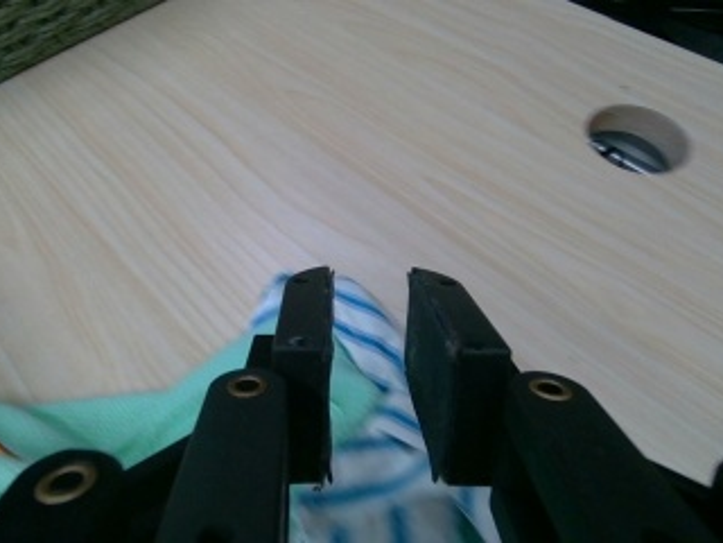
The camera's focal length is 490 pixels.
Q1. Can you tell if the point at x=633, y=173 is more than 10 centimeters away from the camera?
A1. Yes

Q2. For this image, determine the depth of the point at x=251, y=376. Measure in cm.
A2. Around 7.1 centimeters

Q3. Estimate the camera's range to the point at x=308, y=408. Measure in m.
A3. Around 0.075 meters

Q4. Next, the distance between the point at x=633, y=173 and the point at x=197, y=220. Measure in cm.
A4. Around 21.3 centimeters

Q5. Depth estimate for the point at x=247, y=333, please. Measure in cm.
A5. Around 19.9 centimeters

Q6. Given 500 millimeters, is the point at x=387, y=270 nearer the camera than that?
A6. Yes

